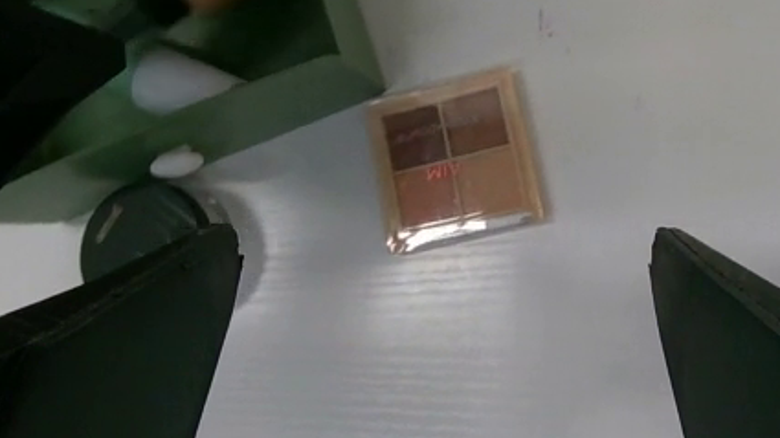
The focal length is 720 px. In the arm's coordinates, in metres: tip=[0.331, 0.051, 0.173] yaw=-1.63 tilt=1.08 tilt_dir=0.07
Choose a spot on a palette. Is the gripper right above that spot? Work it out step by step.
Palette: at (456, 158)
Spot straight below the gripper: (548, 266)
Offset right in the picture ≈ -0.037 m
Offset up in the picture ≈ 0.046 m
Picture right, in the arm's axes = (cos(yaw), sin(yaw)) = (cos(-1.63), sin(-1.63)) = (-0.059, -0.998)
Picture up, in the arm's axes = (-sin(yaw), cos(yaw)) = (0.998, -0.059)
Move = offset right * picture right + offset up * picture up = -0.037 * (-0.059, -0.998) + 0.046 * (0.998, -0.059) = (0.048, 0.034) m
Target = tip + move = (0.331, 0.051) + (0.048, 0.034) = (0.379, 0.085) m
Length of the move = sqrt(0.048^2 + 0.034^2) = 0.059 m
Lined up (within 0.02 m)? 0.059 >= 0.02, so no
